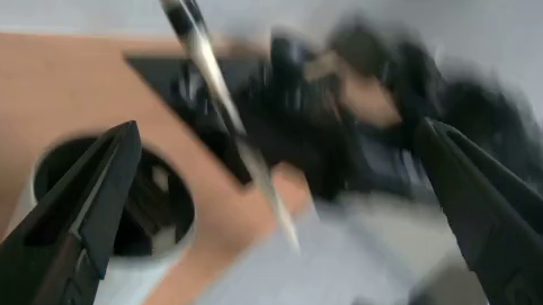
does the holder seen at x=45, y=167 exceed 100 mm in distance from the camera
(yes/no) yes
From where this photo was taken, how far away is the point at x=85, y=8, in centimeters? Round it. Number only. 74
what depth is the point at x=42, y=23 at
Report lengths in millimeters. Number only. 688
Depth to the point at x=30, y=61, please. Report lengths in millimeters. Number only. 607
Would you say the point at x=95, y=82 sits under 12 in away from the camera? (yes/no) no
